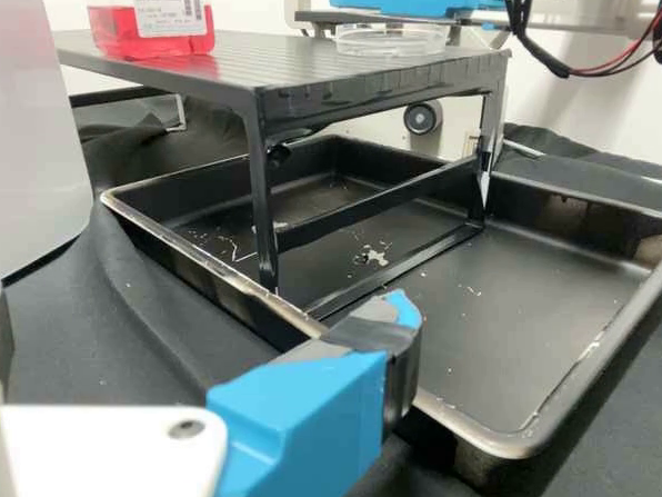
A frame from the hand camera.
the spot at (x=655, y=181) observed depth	51.1 centimetres
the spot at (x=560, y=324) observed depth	31.6 centimetres
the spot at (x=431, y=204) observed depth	48.7 centimetres
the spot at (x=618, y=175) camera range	53.1 centimetres
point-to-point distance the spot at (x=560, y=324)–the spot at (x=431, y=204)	19.9 centimetres
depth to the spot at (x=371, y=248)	40.9 centimetres
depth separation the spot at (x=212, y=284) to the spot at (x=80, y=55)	5.8 centimetres
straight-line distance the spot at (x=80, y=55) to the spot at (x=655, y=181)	54.0 centimetres
